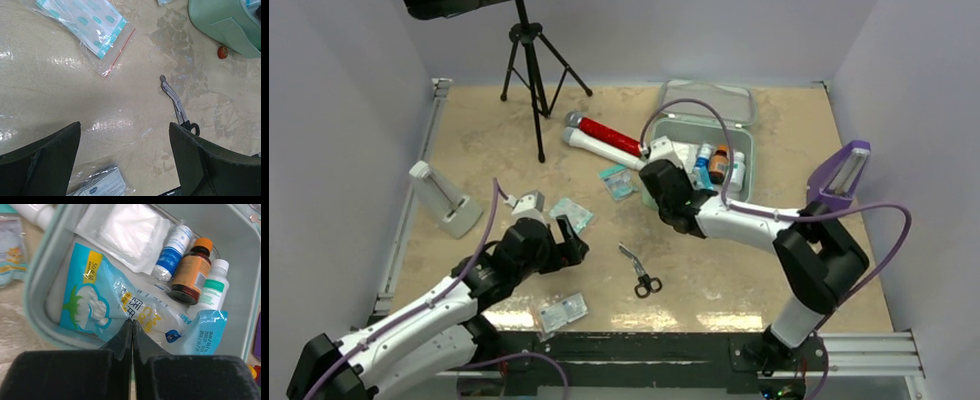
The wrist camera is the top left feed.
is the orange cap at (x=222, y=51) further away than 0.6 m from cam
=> no
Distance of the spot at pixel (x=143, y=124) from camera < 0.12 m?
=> no
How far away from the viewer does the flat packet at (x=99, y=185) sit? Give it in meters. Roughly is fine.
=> 0.20
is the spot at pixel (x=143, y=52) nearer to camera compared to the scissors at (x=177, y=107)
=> yes
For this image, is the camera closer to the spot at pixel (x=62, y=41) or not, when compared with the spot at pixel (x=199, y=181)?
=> no
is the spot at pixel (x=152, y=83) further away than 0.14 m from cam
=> yes
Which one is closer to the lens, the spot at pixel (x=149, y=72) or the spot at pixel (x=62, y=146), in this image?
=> spot at pixel (x=62, y=146)
